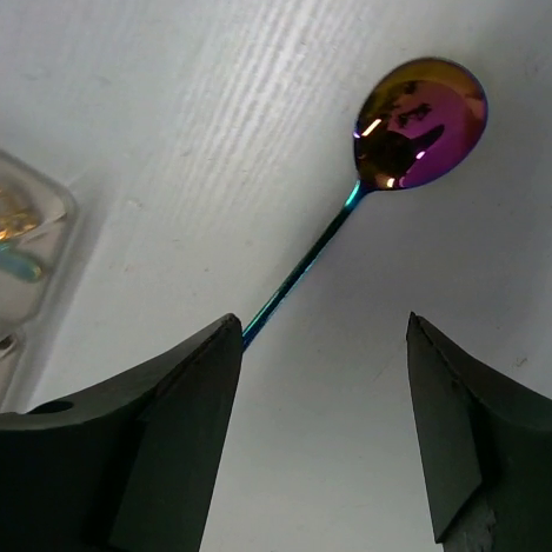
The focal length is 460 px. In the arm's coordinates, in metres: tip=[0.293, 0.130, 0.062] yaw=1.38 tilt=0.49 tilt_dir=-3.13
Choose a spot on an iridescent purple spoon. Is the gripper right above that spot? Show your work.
Iridescent purple spoon: at (421, 119)
Going straight down, the gripper lands at: (343, 268)
Offset right in the image ≈ 0.027 m
Offset up in the image ≈ 0.063 m
Image right, in the arm's axes = (cos(yaw), sin(yaw)) = (cos(1.38), sin(1.38)) = (0.190, 0.982)
Image up, in the arm's axes = (-sin(yaw), cos(yaw)) = (-0.982, 0.190)
Move = offset right × image right + offset up × image up = 0.027 × (0.190, 0.982) + 0.063 × (-0.982, 0.190) = (-0.057, 0.038) m
Goal = tip + move = (0.293, 0.130) + (-0.057, 0.038) = (0.236, 0.168) m
Length of the move = √((-0.057)² + 0.038²) = 0.069 m
Lined up (within 0.02 m)? 0.069 ≥ 0.02, so no
